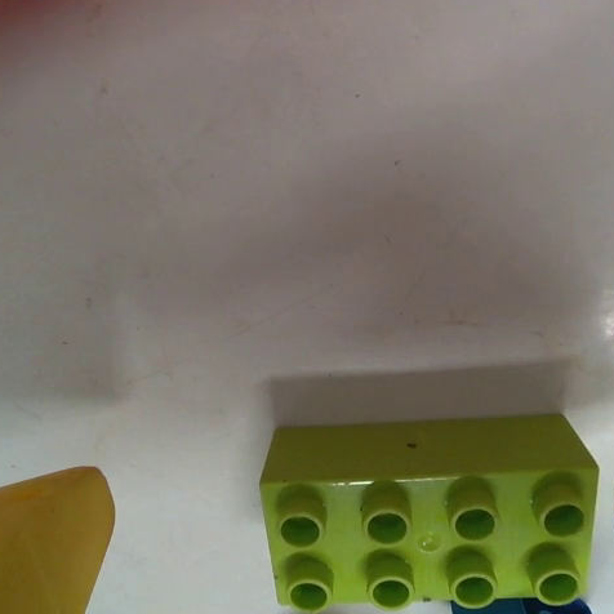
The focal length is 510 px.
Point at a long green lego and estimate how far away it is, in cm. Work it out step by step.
Location: (392, 516)
Endpoints: (265, 519), (593, 508)
Apparent size = sqrt((593 - 265)^2 + (519 - 508)^2) = 328 px
True size ≈ 6.2 cm
Depth = focal length * true size / apparent size = 510 * 6.2 / 328 = 9.6 cm
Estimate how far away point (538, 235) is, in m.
0.097
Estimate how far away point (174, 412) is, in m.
0.111
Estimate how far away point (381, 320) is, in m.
0.103
